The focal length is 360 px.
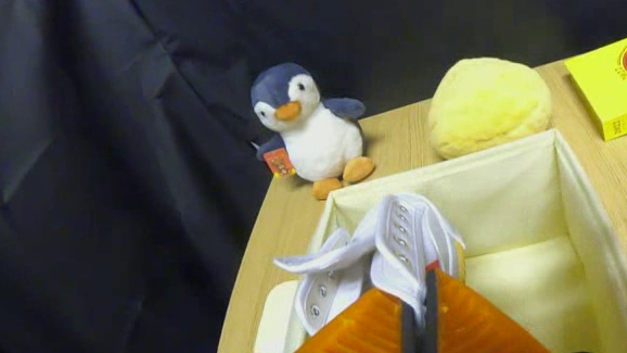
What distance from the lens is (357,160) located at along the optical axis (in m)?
0.529

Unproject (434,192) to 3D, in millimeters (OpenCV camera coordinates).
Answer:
(93, 16, 265)

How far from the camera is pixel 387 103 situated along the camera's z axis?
0.746 m

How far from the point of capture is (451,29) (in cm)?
56.2

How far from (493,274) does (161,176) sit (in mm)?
752

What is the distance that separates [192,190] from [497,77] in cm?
72.8

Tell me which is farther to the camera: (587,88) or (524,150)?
(587,88)

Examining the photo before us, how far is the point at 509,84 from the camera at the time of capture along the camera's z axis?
1.121 feet

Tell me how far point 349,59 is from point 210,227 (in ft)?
1.866

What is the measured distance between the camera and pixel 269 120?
49.7 centimetres

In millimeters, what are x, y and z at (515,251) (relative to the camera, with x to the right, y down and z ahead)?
(191, 92, 303)

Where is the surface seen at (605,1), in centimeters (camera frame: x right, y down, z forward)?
(50.2, -35.3, 39.7)

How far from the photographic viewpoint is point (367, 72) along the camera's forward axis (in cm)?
70.0

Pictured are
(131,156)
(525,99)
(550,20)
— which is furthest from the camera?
(131,156)

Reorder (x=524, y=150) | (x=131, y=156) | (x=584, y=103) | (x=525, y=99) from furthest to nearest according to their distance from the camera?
1. (x=131, y=156)
2. (x=584, y=103)
3. (x=525, y=99)
4. (x=524, y=150)

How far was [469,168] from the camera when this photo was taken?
0.783 ft

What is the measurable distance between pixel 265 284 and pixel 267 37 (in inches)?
22.14

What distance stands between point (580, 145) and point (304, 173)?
0.398 meters

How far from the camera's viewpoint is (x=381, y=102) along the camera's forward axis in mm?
750

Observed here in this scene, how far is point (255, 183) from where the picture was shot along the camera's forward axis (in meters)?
0.973

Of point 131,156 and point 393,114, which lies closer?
point 393,114

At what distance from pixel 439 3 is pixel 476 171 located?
0.466 metres

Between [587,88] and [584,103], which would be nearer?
[587,88]
